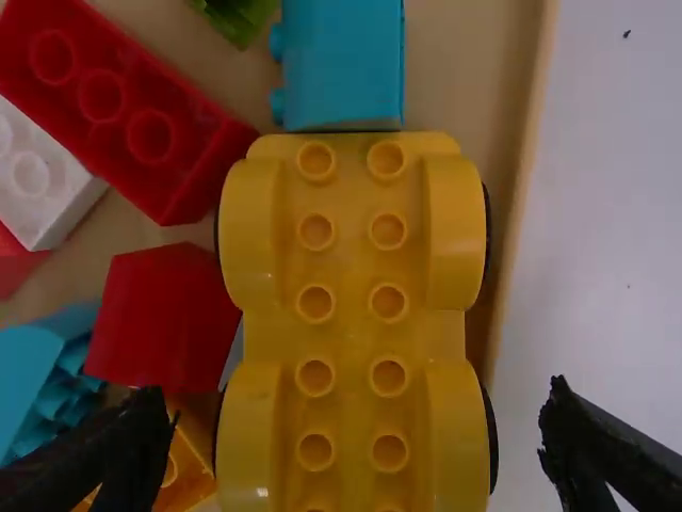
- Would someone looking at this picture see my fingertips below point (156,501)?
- no
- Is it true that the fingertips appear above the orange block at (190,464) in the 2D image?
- yes
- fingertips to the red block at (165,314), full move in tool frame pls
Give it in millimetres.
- left 44 millimetres, up 19 millimetres, forward 12 millimetres
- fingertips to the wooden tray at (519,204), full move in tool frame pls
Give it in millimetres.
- right 43 millimetres, up 39 millimetres, forward 32 millimetres
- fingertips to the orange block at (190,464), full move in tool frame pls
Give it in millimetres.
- left 44 millimetres, down 26 millimetres, forward 6 millimetres
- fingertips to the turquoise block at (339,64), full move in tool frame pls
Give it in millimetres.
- left 3 millimetres, up 71 millimetres, forward 27 millimetres
